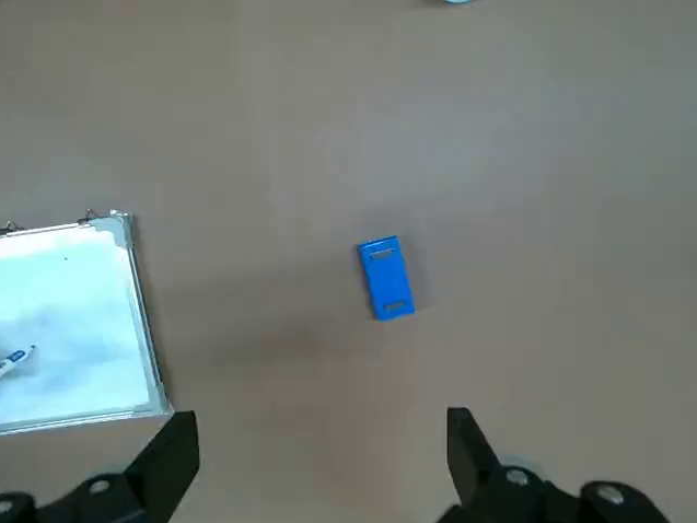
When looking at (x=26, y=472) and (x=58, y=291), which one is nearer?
(x=58, y=291)

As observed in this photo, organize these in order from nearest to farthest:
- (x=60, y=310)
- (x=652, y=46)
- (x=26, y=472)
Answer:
(x=652, y=46) < (x=60, y=310) < (x=26, y=472)

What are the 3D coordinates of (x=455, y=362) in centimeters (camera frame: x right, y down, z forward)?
(15.6, 14.7, 61.4)

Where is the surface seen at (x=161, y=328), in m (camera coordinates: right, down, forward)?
(-0.273, 0.098, 0.615)

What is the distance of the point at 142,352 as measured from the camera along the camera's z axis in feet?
2.012

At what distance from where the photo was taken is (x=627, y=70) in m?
0.557

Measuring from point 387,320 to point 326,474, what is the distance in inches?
10.19

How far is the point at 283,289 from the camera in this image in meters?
0.605

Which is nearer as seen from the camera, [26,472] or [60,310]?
[60,310]

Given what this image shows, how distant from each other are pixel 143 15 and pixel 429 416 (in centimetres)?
68.3

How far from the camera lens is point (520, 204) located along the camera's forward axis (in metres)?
0.582

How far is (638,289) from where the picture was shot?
0.594 m

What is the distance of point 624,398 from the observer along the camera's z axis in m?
0.616

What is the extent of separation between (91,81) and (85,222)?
0.630 feet

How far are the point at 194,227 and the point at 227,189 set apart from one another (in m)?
0.071

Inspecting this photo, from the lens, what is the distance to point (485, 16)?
0.552 metres

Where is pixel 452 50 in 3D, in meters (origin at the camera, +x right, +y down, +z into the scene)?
(0.137, -0.279, 0.558)

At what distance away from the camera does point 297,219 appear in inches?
23.28

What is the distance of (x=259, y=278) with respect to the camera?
0.603 m

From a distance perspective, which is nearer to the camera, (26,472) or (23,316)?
(23,316)

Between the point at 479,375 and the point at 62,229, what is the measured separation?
631mm

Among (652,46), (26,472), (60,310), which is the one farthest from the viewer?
(26,472)

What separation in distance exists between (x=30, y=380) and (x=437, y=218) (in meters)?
0.641
